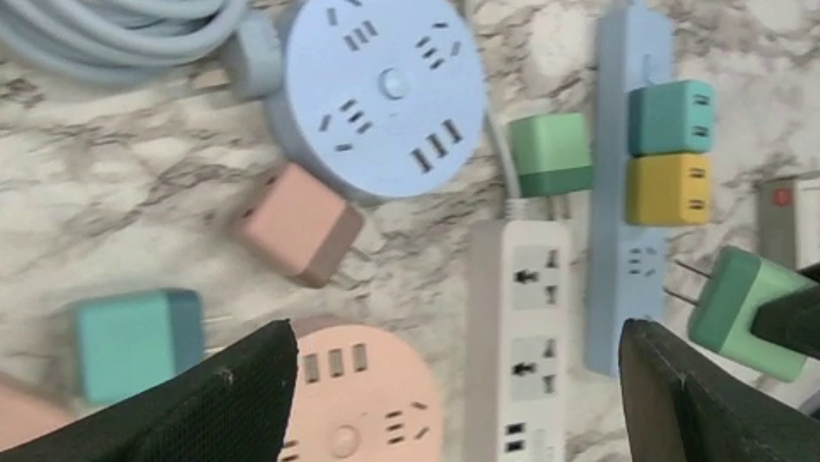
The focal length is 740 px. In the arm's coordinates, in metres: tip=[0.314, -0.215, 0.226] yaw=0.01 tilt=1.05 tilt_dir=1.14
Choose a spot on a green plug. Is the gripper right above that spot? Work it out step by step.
Green plug: at (742, 312)
Spot straight below the gripper: (191, 300)
Gap right in the image ≈ 0.171 m
Gap up in the image ≈ -0.005 m
Image right, in the arm's axes = (cos(yaw), sin(yaw)) = (cos(0.01), sin(0.01)) = (1.000, 0.010)
Image up, in the arm's axes = (-sin(yaw), cos(yaw)) = (-0.010, 1.000)
Move = gap right * image right + gap up * image up = 0.171 * (1.000, 0.010) + (-0.005) * (-0.010, 1.000) = (0.171, -0.003) m
Goal = tip + move = (0.314, -0.215) + (0.171, -0.003) = (0.485, -0.218) m
Length of the move = sqrt(0.171^2 + (-0.003)^2) = 0.171 m
Lined up (within 0.02 m)? 0.171 >= 0.02, so no
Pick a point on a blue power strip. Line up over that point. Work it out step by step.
Blue power strip: at (617, 132)
Spot straight below the gripper: (191, 300)
Gap right in the image ≈ 0.249 m
Gap up in the image ≈ 0.095 m
Image right, in the arm's axes = (cos(yaw), sin(yaw)) = (cos(0.01), sin(0.01)) = (1.000, 0.010)
Image up, in the arm's axes = (-sin(yaw), cos(yaw)) = (-0.010, 1.000)
Move = gap right * image right + gap up * image up = 0.249 * (1.000, 0.010) + 0.095 * (-0.010, 1.000) = (0.248, 0.097) m
Goal = tip + move = (0.314, -0.215) + (0.248, 0.097) = (0.562, -0.118) m
Length of the move = sqrt(0.248^2 + 0.097^2) = 0.266 m
Lined up already (within 0.02 m)? 0.266 >= 0.02, so no
